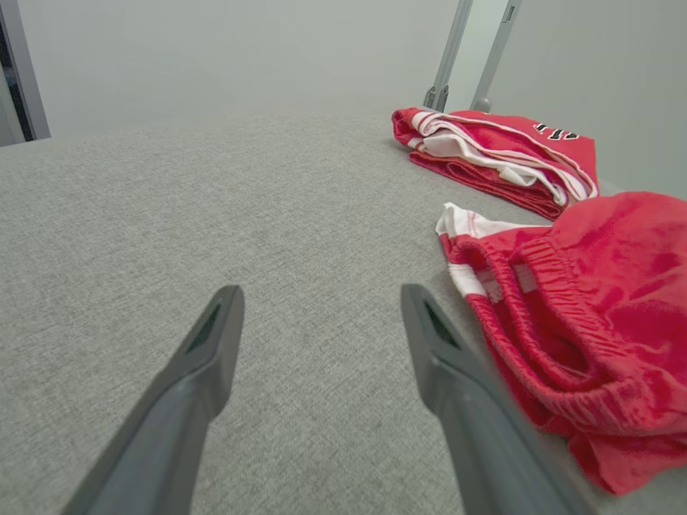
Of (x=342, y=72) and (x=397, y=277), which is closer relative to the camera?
(x=397, y=277)

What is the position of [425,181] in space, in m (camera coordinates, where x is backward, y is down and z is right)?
(-0.312, -0.059, 0.064)

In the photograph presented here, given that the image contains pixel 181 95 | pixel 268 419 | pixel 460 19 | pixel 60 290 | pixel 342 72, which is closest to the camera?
pixel 268 419

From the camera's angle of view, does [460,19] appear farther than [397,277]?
Yes

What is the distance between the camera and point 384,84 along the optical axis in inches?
36.79

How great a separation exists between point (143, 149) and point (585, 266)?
28.9 cm

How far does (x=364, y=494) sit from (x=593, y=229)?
16.6 cm

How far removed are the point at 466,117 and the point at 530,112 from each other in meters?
0.687

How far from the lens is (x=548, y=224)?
29.5 cm

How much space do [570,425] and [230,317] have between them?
0.453 feet

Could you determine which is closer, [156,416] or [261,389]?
[156,416]

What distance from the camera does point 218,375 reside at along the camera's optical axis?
7.8 centimetres

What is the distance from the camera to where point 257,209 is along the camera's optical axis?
23.5 centimetres

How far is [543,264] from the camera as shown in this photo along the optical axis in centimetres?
17.9

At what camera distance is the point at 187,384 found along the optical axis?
71mm

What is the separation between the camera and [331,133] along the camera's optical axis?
36.9 cm

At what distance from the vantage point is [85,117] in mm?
557

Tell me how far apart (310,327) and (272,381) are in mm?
31

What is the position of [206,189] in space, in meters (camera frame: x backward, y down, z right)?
(-0.243, -0.042, -0.085)

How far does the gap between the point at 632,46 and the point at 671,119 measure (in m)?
0.157

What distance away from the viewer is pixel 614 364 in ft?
0.456

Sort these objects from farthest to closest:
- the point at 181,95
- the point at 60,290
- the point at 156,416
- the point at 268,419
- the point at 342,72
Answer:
the point at 342,72, the point at 181,95, the point at 60,290, the point at 268,419, the point at 156,416

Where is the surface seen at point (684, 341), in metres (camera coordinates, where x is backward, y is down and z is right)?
(-0.144, 0.031, 0.125)
